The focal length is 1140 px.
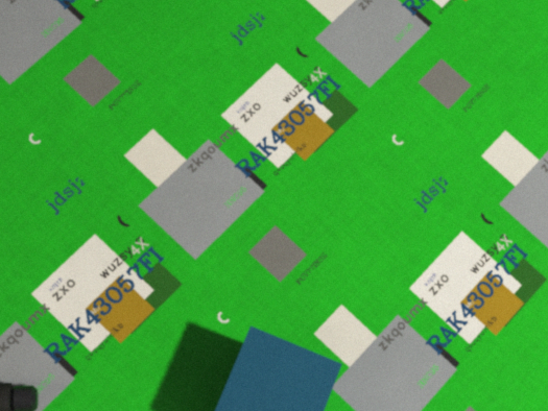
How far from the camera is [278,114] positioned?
2.338ft

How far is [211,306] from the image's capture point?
26.50 inches

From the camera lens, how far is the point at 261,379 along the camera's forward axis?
61.0 cm

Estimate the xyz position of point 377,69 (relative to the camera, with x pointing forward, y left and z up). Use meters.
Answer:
(0.728, -0.066, 0.087)

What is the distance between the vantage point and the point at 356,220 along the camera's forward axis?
0.70m

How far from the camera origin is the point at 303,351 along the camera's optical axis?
61.6cm

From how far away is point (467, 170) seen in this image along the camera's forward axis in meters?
0.71

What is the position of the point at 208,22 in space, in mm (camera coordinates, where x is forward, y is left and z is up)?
(727, 42, 117)

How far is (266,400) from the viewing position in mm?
607

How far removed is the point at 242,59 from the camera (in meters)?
0.72

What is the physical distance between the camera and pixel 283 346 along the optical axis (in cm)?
61.6
